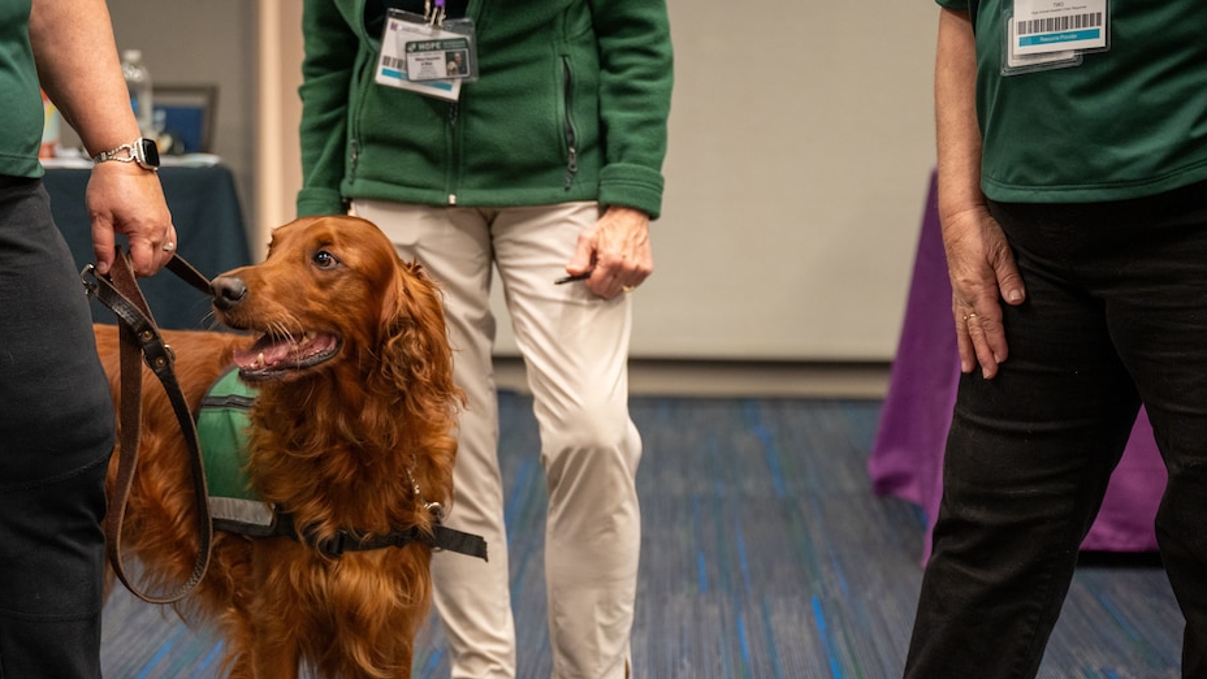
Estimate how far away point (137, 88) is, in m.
4.012
